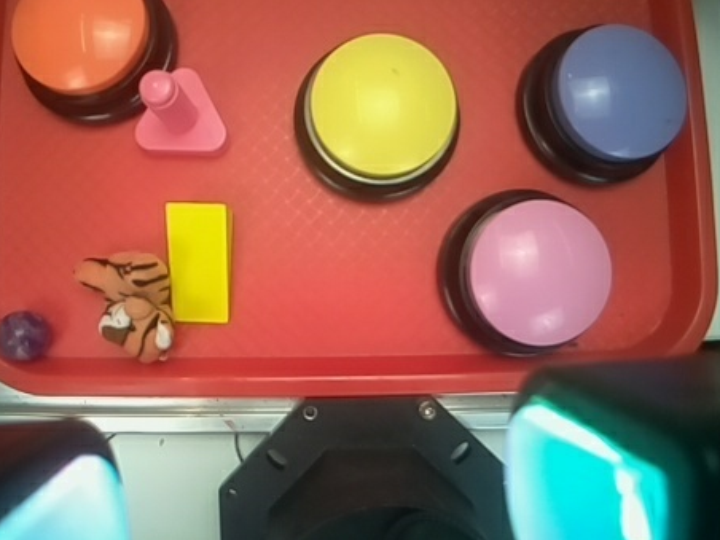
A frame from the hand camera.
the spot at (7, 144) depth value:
0.265 meters
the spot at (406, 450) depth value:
0.261 meters
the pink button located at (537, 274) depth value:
0.256 meters
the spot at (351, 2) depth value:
0.286 meters
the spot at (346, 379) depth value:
0.265 meters
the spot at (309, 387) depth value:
0.263 meters
